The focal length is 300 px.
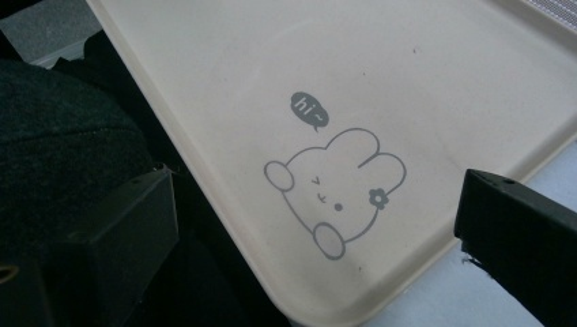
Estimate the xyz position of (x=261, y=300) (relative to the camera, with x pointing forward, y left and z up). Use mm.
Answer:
(156, 14, -73)

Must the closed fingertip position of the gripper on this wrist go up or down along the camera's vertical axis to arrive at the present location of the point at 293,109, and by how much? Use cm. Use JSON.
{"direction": "up", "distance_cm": 4.2}

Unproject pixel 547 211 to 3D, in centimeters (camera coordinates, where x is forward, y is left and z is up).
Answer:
(6.9, -6.1, -1.1)

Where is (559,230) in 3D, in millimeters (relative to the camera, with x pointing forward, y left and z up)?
(64, -60, -15)

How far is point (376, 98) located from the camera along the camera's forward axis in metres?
0.200

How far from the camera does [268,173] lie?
179 millimetres

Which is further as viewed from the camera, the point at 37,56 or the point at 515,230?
the point at 37,56

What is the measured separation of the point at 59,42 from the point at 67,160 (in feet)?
4.397

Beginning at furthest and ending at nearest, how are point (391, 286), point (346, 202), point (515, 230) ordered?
point (346, 202) → point (391, 286) → point (515, 230)

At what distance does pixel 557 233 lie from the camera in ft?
0.214

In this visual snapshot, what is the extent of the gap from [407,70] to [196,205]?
6.68 inches

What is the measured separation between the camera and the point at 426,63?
211 millimetres

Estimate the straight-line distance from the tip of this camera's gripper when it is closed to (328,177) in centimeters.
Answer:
6.6

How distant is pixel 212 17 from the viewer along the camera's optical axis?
0.238 m

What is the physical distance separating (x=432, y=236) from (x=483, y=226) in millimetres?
81

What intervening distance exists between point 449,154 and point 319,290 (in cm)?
11.3

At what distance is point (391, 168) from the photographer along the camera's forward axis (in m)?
0.178

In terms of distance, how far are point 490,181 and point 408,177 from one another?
0.300ft

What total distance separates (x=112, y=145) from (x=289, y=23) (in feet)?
0.512

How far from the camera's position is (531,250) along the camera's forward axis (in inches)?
2.79

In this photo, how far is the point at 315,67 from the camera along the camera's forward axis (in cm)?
21.3

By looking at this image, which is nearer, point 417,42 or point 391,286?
point 391,286

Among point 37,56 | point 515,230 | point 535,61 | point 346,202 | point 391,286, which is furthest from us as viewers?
point 37,56

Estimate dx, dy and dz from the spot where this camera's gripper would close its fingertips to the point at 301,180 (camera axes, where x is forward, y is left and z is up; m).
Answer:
(0.064, 0.001, -0.004)

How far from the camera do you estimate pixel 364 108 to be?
196 mm

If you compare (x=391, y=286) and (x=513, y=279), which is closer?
(x=513, y=279)

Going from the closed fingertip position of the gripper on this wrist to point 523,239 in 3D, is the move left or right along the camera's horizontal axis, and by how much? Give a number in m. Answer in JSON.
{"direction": "right", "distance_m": 0.050}
